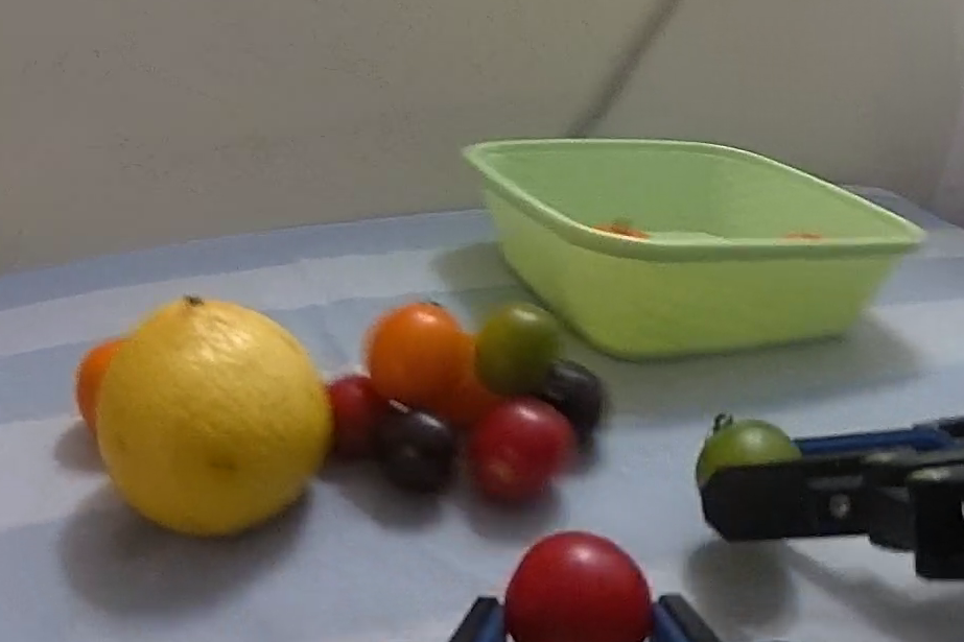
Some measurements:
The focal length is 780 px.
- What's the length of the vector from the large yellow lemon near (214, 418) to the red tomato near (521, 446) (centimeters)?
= 8.1
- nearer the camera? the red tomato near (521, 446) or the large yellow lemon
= large yellow lemon
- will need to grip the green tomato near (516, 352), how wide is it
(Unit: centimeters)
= 2.3
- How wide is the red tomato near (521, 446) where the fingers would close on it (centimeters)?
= 3.0
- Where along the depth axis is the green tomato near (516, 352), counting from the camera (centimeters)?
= 21.7
